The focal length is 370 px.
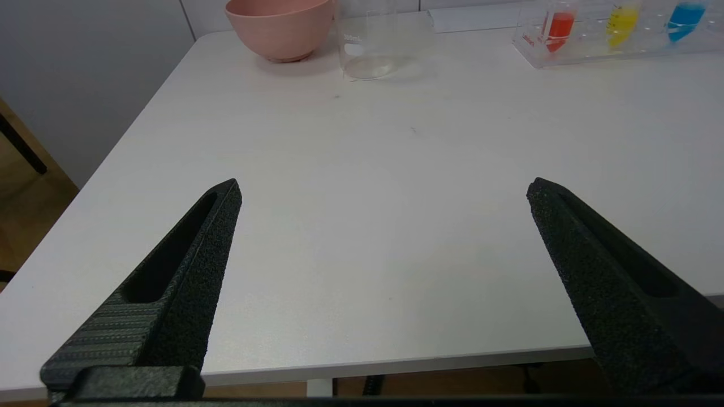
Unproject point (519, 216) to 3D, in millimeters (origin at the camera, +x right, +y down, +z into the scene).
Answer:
(123, 12, 279)

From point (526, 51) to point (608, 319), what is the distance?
0.457 m

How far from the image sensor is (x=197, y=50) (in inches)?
21.64

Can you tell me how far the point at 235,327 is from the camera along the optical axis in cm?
23.5

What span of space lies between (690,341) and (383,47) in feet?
1.560

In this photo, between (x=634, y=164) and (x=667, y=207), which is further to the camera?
(x=634, y=164)

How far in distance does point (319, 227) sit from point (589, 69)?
14.41 inches

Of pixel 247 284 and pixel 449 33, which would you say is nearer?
pixel 247 284

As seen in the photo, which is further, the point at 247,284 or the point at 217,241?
the point at 247,284

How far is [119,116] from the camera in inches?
30.11

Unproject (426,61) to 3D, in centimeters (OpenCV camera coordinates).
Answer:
(8.7, -17.8, 46.4)

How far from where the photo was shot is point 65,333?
242 millimetres

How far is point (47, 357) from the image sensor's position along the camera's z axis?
0.231 meters

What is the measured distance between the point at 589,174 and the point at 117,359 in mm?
340

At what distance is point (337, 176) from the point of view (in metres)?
0.328

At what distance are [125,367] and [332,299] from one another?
18.8 centimetres

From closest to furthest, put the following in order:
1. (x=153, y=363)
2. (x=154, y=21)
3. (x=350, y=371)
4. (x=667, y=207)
(x=153, y=363)
(x=350, y=371)
(x=667, y=207)
(x=154, y=21)

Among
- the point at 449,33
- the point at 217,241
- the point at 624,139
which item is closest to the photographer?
the point at 217,241

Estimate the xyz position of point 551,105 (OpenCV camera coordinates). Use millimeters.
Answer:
(199, -98, 374)

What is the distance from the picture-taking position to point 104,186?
34.8cm

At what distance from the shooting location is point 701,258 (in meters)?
0.240

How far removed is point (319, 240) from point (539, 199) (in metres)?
0.189

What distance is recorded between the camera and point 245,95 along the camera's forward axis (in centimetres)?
44.5
